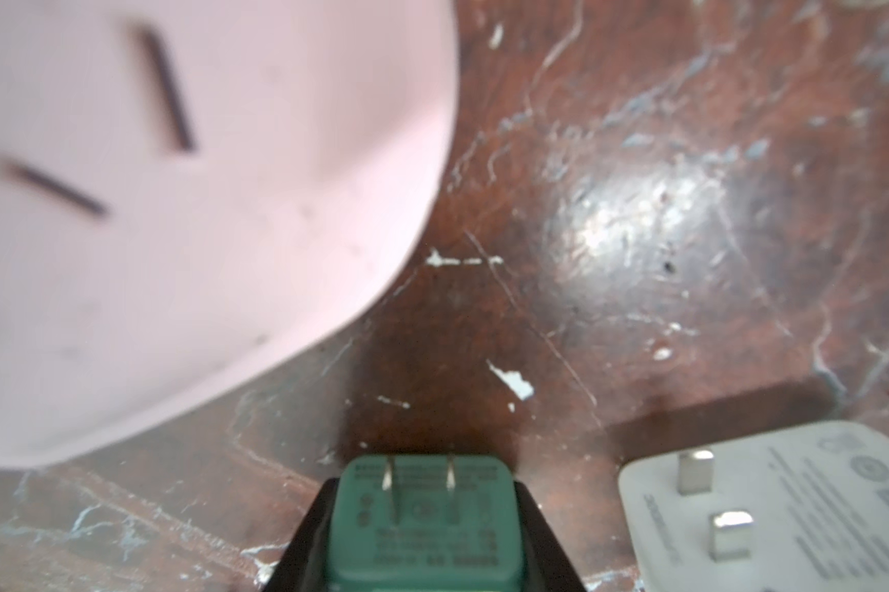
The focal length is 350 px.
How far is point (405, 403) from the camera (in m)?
0.08
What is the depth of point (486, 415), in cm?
8.4
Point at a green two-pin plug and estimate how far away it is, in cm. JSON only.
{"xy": [426, 552], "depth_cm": 7.0}
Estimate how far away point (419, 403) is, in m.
0.08
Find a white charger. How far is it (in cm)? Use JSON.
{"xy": [785, 520], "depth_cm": 7.0}
